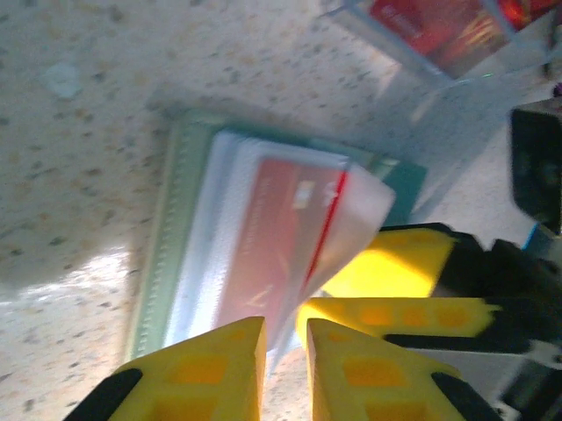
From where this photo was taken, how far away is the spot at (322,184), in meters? The spot at (322,184) lies at roughly 0.131 m from the camera.
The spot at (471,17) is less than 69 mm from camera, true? No
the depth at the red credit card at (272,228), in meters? From the viewpoint of this photo, the red credit card at (272,228) is 0.121 m away.
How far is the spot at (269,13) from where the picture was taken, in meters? The spot at (269,13) sits 0.106 m from the camera.
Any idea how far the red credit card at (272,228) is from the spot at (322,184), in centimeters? Between the red credit card at (272,228) and the spot at (322,184), the distance is 2.7 cm.
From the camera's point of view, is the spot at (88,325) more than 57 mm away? Yes
